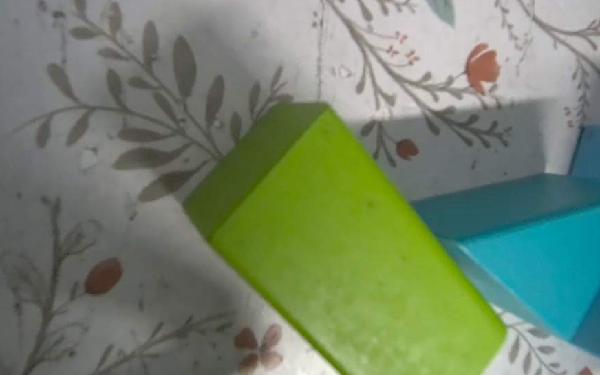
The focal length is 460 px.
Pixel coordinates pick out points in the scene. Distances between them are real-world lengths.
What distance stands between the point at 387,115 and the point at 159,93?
53 mm

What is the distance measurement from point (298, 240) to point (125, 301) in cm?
4.2

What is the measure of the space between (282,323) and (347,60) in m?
0.059

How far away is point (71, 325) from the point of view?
3.63 inches

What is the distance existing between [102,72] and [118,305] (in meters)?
0.043

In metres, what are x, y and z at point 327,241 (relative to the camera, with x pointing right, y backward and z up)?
(0.005, -0.079, -0.008)

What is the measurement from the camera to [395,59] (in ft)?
0.361

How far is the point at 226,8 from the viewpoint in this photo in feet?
0.307

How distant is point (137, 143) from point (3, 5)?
3.2cm

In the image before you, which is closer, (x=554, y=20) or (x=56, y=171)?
(x=56, y=171)

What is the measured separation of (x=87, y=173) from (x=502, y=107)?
10.4 centimetres

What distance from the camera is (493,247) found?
0.094 m

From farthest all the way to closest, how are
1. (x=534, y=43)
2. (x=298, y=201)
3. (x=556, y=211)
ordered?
1. (x=534, y=43)
2. (x=556, y=211)
3. (x=298, y=201)

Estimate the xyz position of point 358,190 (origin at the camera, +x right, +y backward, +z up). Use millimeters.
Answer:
(10, -80, 0)

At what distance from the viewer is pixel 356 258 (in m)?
0.081

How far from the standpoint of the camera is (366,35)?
0.348 feet

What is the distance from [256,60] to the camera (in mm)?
97

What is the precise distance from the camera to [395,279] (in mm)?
84

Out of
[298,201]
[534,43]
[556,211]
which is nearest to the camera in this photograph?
[298,201]

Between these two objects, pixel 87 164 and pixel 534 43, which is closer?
pixel 87 164

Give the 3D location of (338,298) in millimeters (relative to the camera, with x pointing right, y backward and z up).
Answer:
(7, -81, -17)

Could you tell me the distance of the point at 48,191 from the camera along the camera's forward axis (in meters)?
0.087

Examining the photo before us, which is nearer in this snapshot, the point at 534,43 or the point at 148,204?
the point at 148,204
